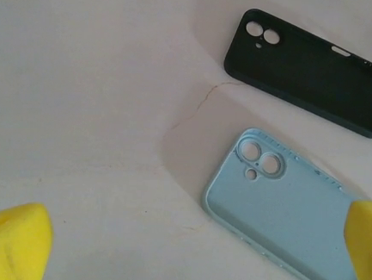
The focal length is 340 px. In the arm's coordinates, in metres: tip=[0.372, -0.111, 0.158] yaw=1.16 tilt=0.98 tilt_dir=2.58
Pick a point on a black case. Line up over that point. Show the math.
Black case: pixel (307, 71)
Where the gripper would land: (150, 256)
Error right in the picture ≈ 0.131 m
Error up in the picture ≈ 0.148 m
Picture right, in the arm's axes = (cos(yaw), sin(yaw)) = (cos(1.16), sin(1.16)) = (0.399, 0.917)
Picture up, in the arm's axes = (-sin(yaw), cos(yaw)) = (-0.917, 0.399)
Move = error right × picture right + error up × picture up = 0.131 × (0.399, 0.917) + 0.148 × (-0.917, 0.399) = (-0.083, 0.179) m
New position = tip + move = (0.372, -0.111) + (-0.083, 0.179) = (0.289, 0.068) m
Distance to move = √((-0.083)² + 0.179²) = 0.197 m
Lined up before moving (within 0.02 m)? 0.197 ≥ 0.02, so no
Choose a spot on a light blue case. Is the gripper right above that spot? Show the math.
Light blue case: pixel (286, 207)
Where the gripper would land: (150, 256)
Error right in the picture ≈ 0.095 m
Error up in the picture ≈ 0.033 m
Picture right, in the arm's axes = (cos(yaw), sin(yaw)) = (cos(1.16), sin(1.16)) = (0.399, 0.917)
Picture up, in the arm's axes = (-sin(yaw), cos(yaw)) = (-0.917, 0.399)
Move = error right × picture right + error up × picture up = 0.095 × (0.399, 0.917) + 0.033 × (-0.917, 0.399) = (0.008, 0.100) m
New position = tip + move = (0.372, -0.111) + (0.008, 0.100) = (0.380, -0.011) m
Distance to move = √(0.008² + 0.100²) = 0.100 m
Lined up (within 0.02 m)? 0.100 ≥ 0.02, so no
